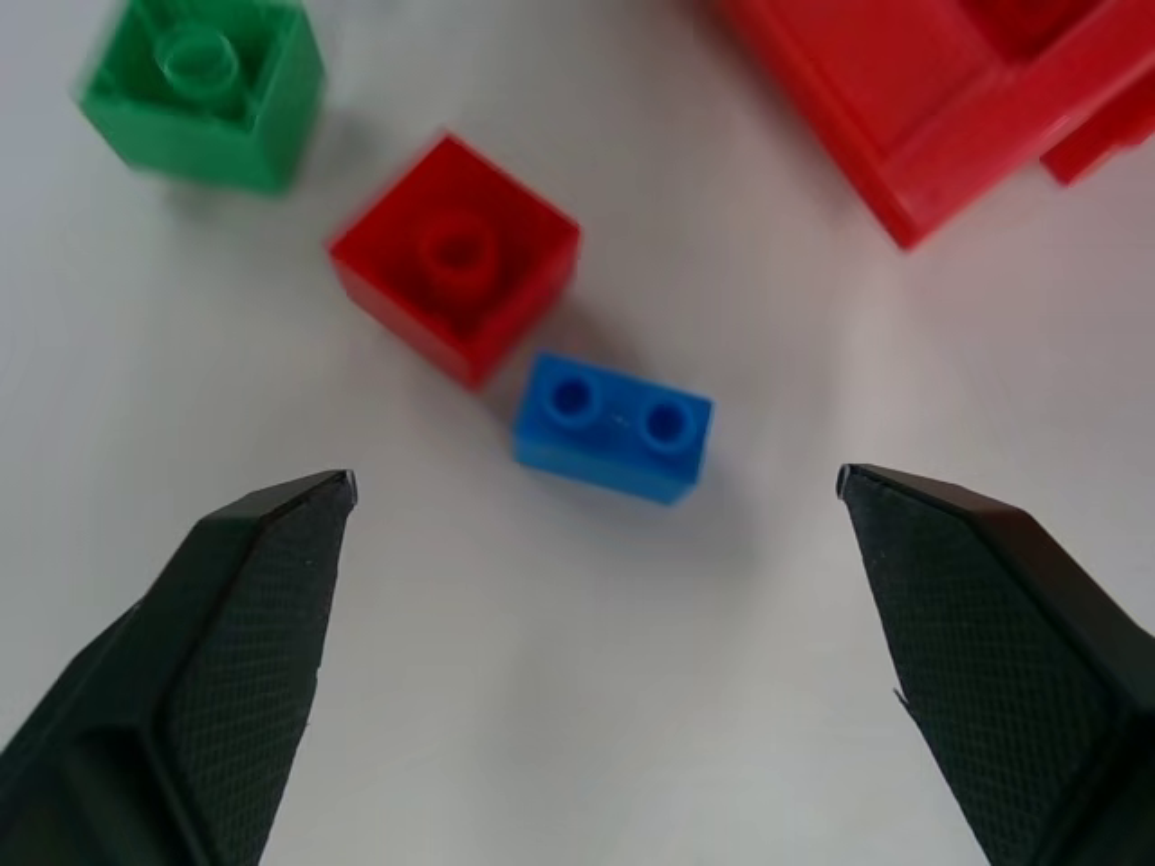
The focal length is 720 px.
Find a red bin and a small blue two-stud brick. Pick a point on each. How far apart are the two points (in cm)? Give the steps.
Red bin: at (939, 109), depth ≈ 12.4 cm
Small blue two-stud brick: at (612, 428), depth ≈ 12.4 cm
Offset in the image plane ≈ 8.0 cm
Depth offset = 12.4 − 12.4 = 0.0 cm
Total distance = √(offset in the image plane² + depth offset²) = √(8.0² + 0.0²) = 8.0 cm
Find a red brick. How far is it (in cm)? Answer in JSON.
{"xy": [455, 258], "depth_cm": 13.3}
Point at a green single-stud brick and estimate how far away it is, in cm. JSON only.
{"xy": [204, 76], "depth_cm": 13.4}
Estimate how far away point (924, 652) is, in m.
0.082
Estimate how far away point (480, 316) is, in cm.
13.5
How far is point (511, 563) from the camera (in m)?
0.136
